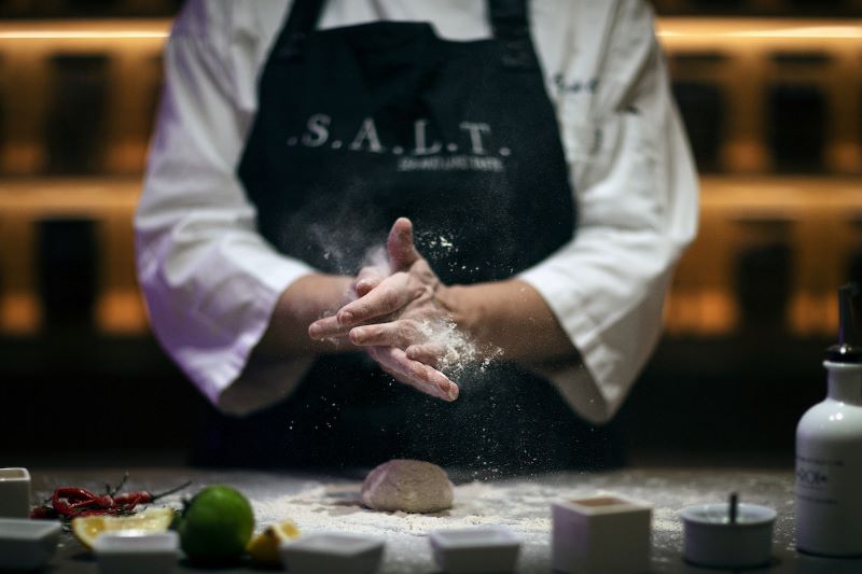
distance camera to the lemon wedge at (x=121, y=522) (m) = 1.29
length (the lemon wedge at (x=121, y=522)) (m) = 0.08
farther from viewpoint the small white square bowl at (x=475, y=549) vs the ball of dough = ball of dough
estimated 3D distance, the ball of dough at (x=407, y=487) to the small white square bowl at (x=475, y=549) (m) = 0.26
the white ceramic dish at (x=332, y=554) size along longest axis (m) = 0.07
